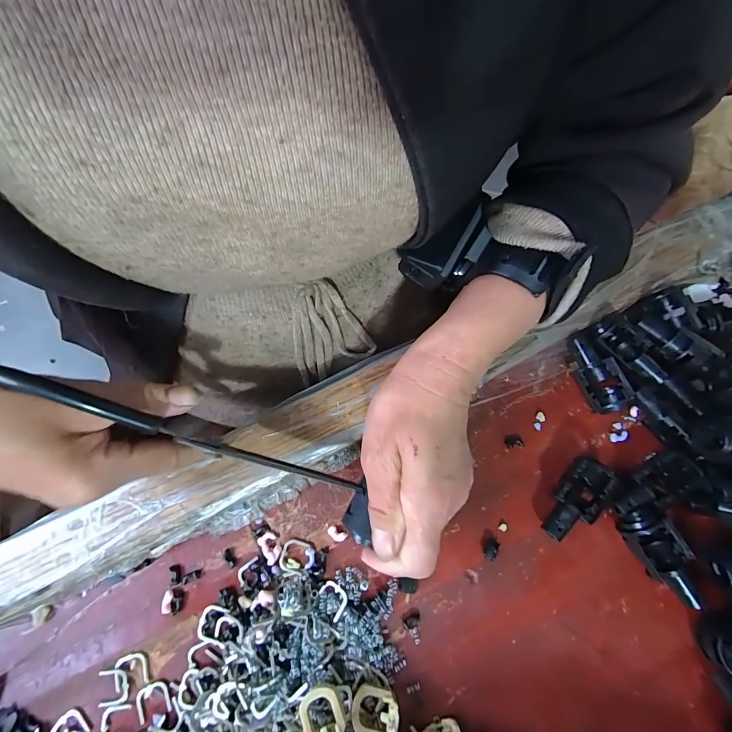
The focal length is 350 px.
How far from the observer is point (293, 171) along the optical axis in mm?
113

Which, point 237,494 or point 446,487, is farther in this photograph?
point 237,494

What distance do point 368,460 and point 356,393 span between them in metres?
0.071

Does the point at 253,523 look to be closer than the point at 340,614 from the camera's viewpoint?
No

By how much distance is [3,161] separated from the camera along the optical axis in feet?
0.323

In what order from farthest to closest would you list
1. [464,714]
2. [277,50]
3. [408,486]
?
[464,714] > [408,486] > [277,50]

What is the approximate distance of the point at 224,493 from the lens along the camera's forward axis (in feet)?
0.734

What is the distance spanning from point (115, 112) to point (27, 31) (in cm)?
2.1

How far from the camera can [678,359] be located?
24.0cm

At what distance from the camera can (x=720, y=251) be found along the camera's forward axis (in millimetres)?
267

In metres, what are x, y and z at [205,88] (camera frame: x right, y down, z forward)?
(-0.044, -0.075, 0.095)

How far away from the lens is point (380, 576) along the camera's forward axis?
21.9 centimetres

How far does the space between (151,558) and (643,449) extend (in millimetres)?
331

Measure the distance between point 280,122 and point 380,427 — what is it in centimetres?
12.7

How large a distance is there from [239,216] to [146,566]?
0.742 ft

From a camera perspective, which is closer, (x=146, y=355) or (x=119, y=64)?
(x=119, y=64)

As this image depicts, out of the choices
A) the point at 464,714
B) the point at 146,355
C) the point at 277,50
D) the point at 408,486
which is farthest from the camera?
the point at 146,355

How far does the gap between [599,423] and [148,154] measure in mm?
285

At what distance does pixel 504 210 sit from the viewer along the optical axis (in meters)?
0.193

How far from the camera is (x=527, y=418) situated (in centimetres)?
24.7

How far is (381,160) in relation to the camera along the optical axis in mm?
113

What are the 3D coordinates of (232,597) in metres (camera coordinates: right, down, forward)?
(-0.082, 0.142, 0.217)

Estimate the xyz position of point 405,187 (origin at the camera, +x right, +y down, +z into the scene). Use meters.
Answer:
(0.014, -0.063, 0.124)
